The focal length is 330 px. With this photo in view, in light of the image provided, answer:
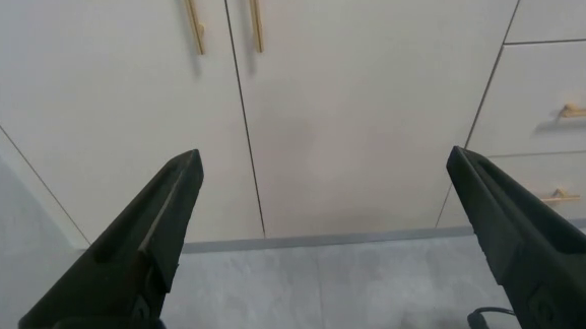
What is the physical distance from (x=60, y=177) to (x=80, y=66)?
0.252 meters

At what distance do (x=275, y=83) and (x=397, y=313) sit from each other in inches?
23.21

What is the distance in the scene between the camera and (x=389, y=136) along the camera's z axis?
594 millimetres

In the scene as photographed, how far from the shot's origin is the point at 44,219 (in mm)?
681

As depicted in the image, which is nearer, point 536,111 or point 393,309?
point 536,111

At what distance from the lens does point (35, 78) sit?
1.718 ft

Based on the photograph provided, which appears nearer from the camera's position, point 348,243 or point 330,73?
point 330,73

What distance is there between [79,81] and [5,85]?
111 mm

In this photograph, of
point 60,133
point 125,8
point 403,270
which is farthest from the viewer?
point 403,270

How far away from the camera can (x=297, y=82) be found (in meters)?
0.522

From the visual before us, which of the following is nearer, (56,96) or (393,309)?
(56,96)

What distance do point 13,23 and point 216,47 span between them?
278mm

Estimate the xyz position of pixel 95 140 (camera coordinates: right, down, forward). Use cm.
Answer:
(-35.1, -4.2, 60.0)

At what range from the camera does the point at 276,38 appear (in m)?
0.475

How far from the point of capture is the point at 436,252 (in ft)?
2.792

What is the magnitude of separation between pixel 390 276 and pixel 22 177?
2.708 feet

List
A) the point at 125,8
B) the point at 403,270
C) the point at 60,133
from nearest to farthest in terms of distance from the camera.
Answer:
the point at 125,8 < the point at 60,133 < the point at 403,270

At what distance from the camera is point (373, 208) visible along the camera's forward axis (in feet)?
2.372

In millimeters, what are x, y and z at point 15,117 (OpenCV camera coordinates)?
(-460, -78, 562)

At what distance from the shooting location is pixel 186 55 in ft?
1.619

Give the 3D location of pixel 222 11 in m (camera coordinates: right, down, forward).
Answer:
(-0.093, -0.204, 0.452)

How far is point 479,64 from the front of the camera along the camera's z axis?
1.655 ft

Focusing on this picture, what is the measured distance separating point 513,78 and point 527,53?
4.2cm
